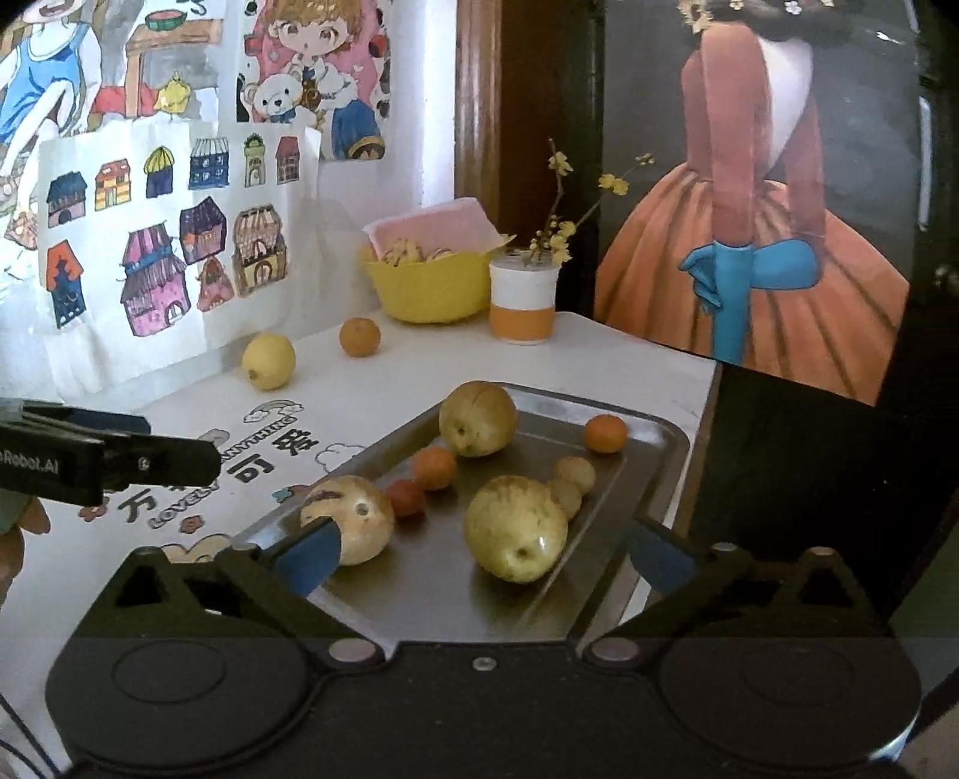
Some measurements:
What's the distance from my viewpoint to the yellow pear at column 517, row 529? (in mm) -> 196 millimetres
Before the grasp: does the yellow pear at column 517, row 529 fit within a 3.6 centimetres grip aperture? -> no
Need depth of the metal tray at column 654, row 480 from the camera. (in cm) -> 28.7 centimetres
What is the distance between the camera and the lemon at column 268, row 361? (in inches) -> 15.6 inches
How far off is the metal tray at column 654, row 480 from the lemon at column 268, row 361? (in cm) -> 35.5 centimetres
